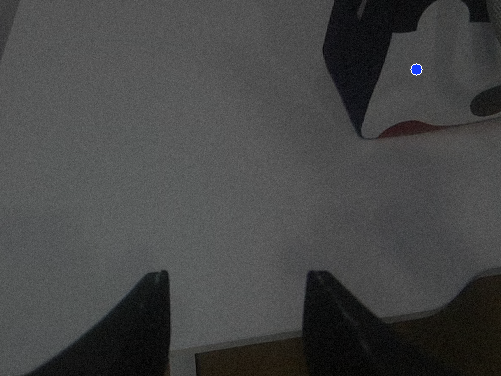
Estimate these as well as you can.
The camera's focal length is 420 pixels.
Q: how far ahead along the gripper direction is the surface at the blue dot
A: Looks like 25.8 cm.
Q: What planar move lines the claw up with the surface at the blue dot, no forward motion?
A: Needs 14.9 cm right and 4.1 cm up to point at the surface at the blue dot.
